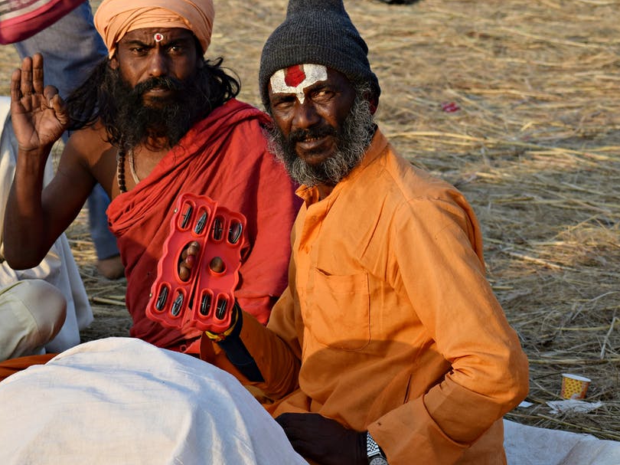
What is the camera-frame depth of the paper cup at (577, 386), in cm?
813.3
